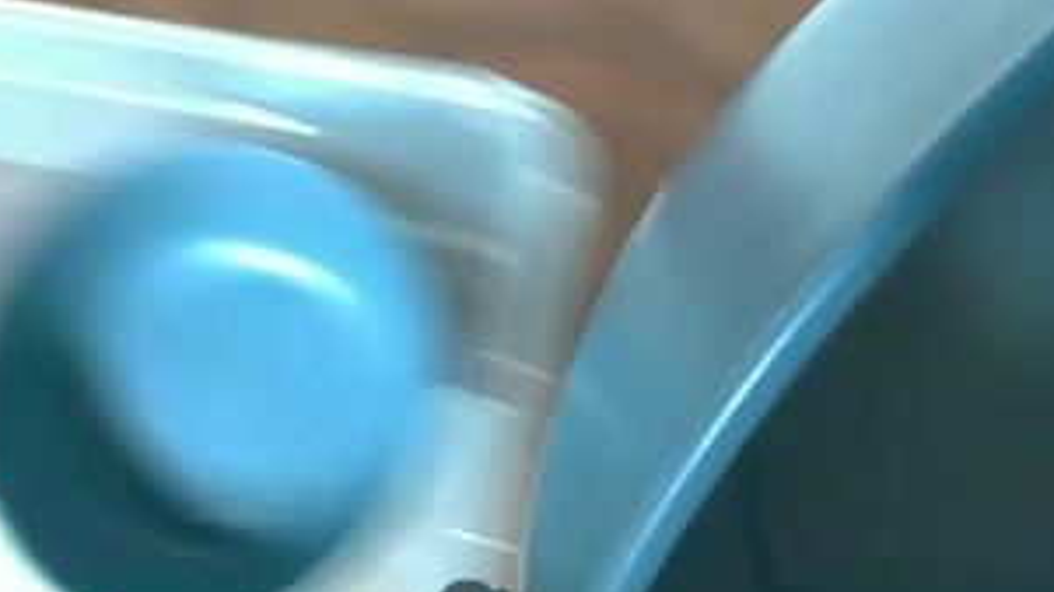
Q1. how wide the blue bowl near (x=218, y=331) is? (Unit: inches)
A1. 6.6in

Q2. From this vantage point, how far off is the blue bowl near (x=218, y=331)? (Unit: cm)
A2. 42.9cm

